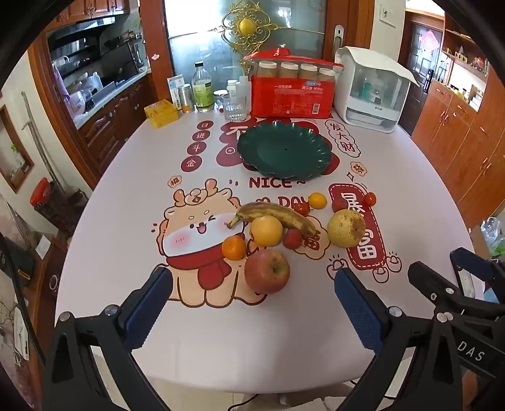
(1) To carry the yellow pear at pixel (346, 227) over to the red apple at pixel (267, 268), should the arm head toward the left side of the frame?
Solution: yes
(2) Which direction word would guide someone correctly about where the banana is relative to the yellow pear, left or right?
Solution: left
